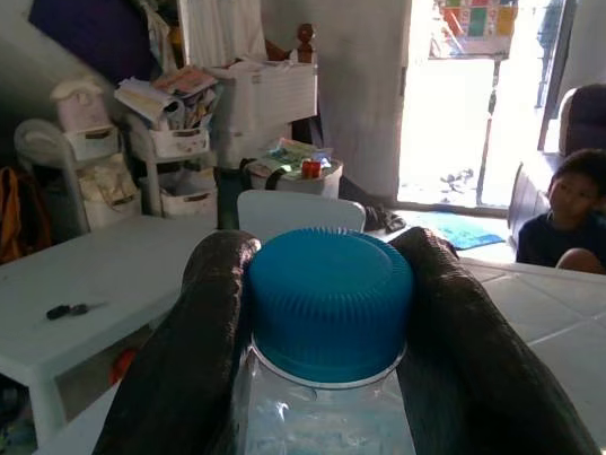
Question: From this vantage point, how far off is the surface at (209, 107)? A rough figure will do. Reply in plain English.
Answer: Measured from the camera, the surface at (209, 107) is 59 inches away.

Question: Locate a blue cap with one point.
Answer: (328, 304)

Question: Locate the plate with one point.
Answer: I can't see the plate here.

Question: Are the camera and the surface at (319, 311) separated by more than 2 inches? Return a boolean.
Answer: True

